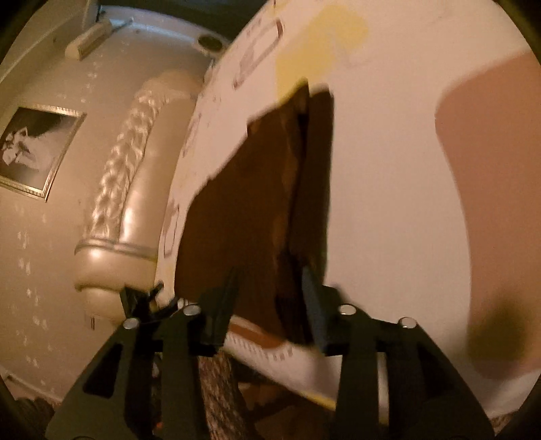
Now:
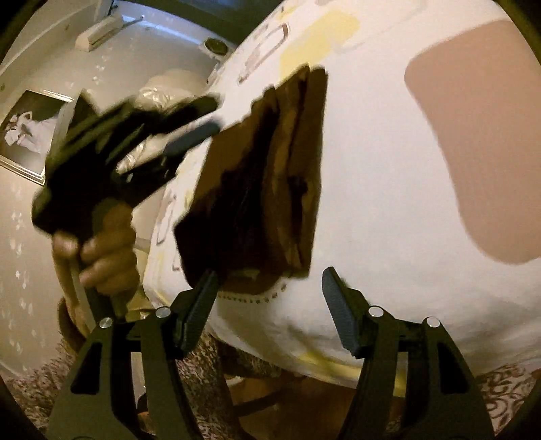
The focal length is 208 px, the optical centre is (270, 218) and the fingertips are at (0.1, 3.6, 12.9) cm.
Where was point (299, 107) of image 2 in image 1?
[300, 155]
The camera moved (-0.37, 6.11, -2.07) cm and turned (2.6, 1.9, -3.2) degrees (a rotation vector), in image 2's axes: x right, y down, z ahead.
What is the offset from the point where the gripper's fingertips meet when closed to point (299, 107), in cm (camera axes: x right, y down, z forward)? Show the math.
Match in image 1: (300, 155)
Lens distortion: too large to triangulate
Depth ≈ 18.7 cm
Right of the camera ≈ 2.9 cm
Down from the camera ≈ -11.1 cm
Offset = (right, down, depth) - fingertips = (2.9, -11.1, 18.7) - (0.1, 3.6, 12.9) = (2.8, -14.7, 5.8) cm
Would the fingertips close on that exact spot? no
